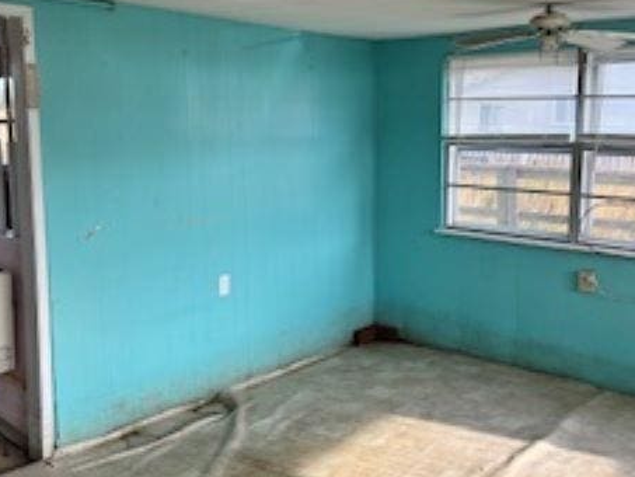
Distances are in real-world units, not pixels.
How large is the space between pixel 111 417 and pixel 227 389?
2.53 feet

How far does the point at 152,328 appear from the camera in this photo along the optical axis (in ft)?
12.4

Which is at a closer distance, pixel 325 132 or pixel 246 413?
pixel 246 413

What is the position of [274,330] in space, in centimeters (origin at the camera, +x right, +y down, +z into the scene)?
(-28, 58, 452)

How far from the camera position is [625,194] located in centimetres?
411

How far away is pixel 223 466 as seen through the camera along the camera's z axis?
10.7 feet

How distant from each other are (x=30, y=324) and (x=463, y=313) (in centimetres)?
279

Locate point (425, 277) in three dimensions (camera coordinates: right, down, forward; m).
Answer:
(0.76, 0.27, 5.01)

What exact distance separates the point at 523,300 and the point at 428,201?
3.08ft

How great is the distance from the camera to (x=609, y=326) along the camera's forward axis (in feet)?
13.8

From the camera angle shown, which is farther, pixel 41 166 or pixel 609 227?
pixel 609 227

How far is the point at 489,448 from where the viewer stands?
11.3ft

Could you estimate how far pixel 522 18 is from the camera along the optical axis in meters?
3.91

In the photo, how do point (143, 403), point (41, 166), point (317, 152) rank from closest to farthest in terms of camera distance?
point (41, 166) → point (143, 403) → point (317, 152)

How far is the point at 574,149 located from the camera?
4246 mm

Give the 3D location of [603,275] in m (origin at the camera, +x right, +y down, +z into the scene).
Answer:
(1.70, 0.22, 4.20)

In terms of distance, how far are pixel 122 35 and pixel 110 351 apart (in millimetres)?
1570

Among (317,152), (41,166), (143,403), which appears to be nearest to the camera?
(41,166)

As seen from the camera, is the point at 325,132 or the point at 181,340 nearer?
the point at 181,340

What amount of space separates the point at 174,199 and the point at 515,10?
6.71 ft

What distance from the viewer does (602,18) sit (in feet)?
12.8

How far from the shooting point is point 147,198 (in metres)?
3.65

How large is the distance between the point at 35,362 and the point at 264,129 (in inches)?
72.6
